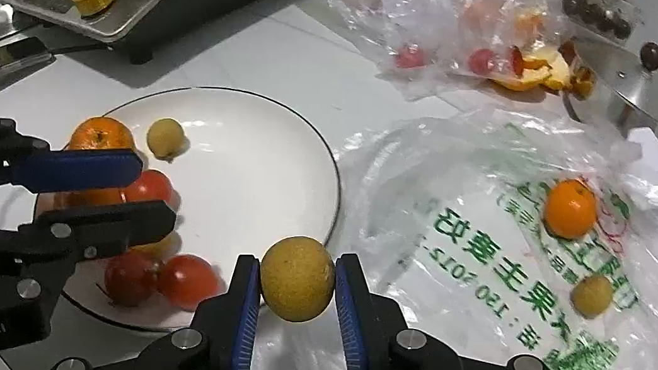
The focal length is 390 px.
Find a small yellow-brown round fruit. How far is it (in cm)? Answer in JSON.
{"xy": [296, 267], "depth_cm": 11.2}
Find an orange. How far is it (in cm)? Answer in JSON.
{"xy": [570, 210], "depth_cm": 20.7}
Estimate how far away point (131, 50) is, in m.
0.34
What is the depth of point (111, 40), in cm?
27.6
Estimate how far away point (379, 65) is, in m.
0.36
